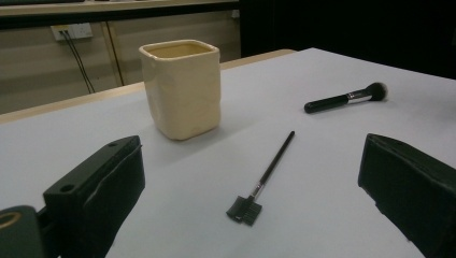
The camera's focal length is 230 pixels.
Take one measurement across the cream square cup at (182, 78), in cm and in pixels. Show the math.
Real span ≈ 13.5 cm
Endpoints: (177, 40), (191, 138)
Span in pixels = √((191 - 177)² + (138 - 40)²) = 99 px
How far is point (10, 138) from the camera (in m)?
0.313
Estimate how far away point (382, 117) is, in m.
0.357
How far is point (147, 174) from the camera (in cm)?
25.4
